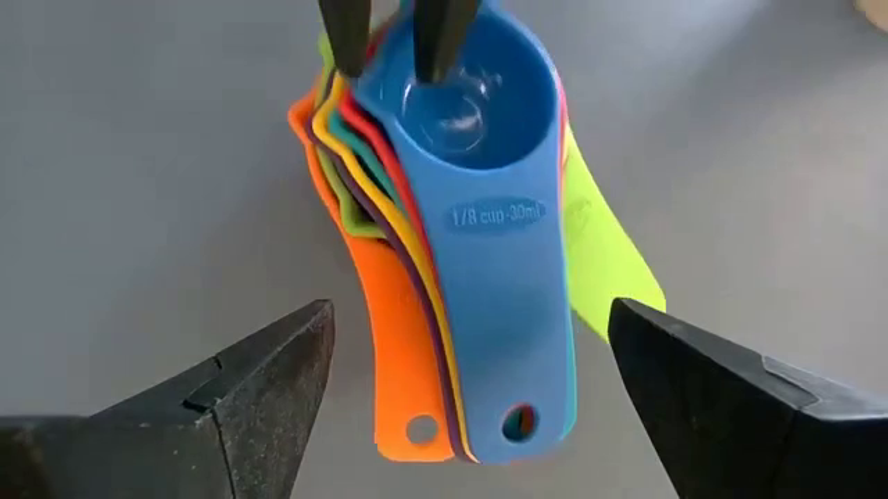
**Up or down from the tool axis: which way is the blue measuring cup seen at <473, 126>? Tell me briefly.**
Move the gripper up.

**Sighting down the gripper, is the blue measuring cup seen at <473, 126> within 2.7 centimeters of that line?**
no

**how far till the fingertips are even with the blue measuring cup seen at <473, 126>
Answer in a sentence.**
Along where the gripper points, the separation between its tips and the blue measuring cup seen at <473, 126> is 3.8 centimeters.

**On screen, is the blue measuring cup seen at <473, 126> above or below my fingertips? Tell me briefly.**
In the picture, the blue measuring cup seen at <473, 126> is above the fingertips.

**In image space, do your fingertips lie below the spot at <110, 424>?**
No.

